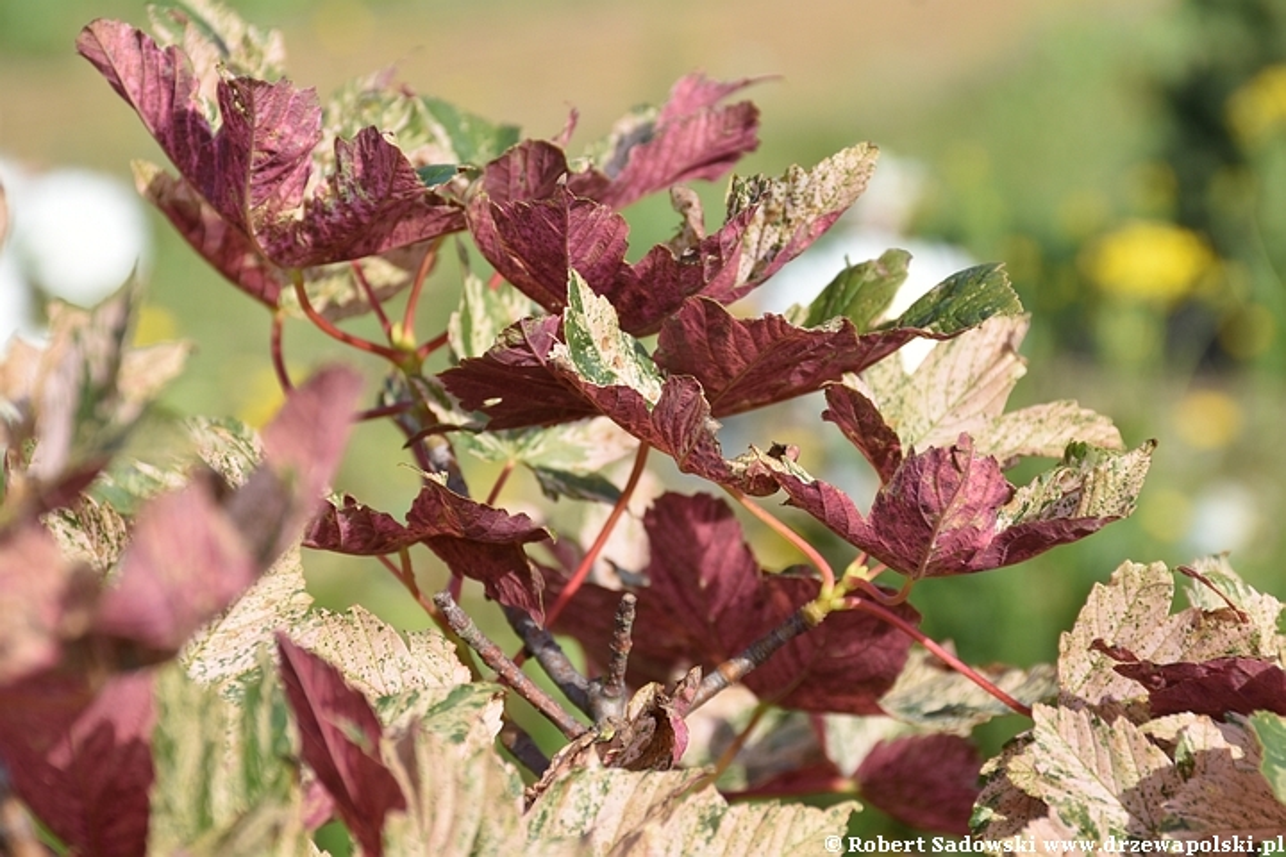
Operator: farther from camera: the maple leaf @ (972,506) or the lobed leaf @ (738,615)?
Robot: lobed leaf
Operator: Looking at this photo, what's the depth of the purple leaf @ (267,159)? [meters] Roughly is fine. Leave out the unit.
Robot: 0.58
